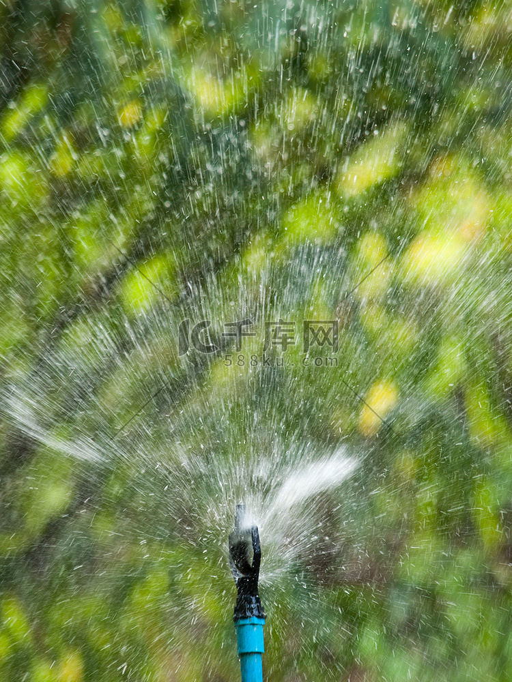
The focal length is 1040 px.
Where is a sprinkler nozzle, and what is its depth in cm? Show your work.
Position in the image: (245, 566)
Edges: (241, 505), (249, 616)
Size in pixels = sqrt((249 - 241)^2 + (616 - 505)^2) = 111 px
True size: about 7.3 cm
Depth = focal length * true size / size in pixels = 1040 * 7.3 / 111 = 68.4 cm
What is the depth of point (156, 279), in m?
0.854
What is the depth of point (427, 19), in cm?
88.9
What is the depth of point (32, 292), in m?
0.863
